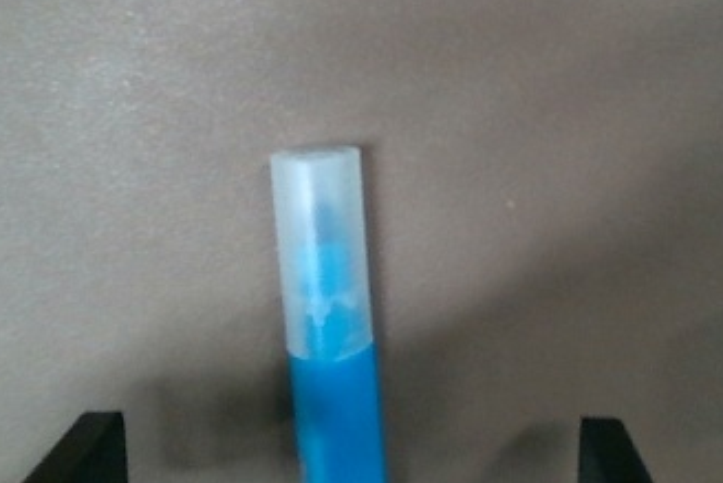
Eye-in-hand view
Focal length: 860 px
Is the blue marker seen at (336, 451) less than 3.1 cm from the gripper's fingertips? Yep
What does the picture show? A blue pen-like object with a translucent cap lies on a plain grey-brown surface, with two dark gripper tips at the bottom edge.
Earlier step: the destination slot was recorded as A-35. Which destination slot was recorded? The recorded destination slot was A-35.
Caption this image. Capped blue marker between gripper tips
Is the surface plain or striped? The surface is plain, with no stripes.
